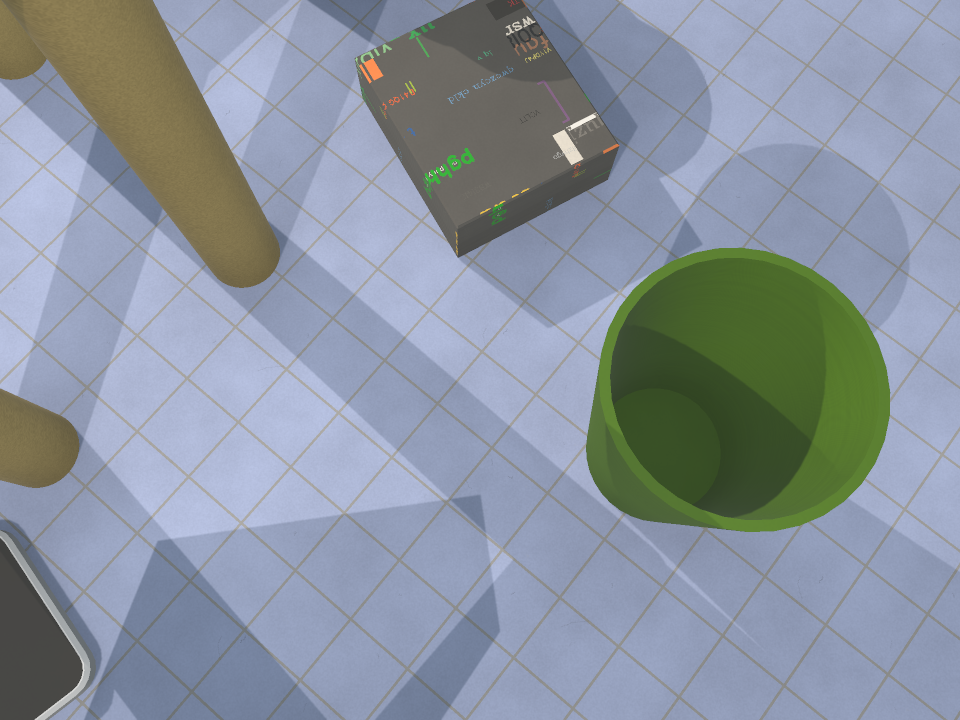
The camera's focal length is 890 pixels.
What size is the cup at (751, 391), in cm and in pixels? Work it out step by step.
True size ≈ 7.7 cm
Opposite edges: (598, 372), (889, 408)
Size in pixels = √((889 - 598)² + (408 - 372)²) = 293 px
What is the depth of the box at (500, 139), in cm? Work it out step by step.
True size ≈ 8.9 cm
Opposite edges: (431, 21), (544, 212)
Size in pixels = √((544 - 431)² + (212 - 21)²) = 222 px
Depth = focal length × true size / size in pixels = 890 × 8.9 / 222 = 35.7 cm
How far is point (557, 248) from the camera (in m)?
0.366
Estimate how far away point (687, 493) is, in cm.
33.7
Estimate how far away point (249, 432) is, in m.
0.344
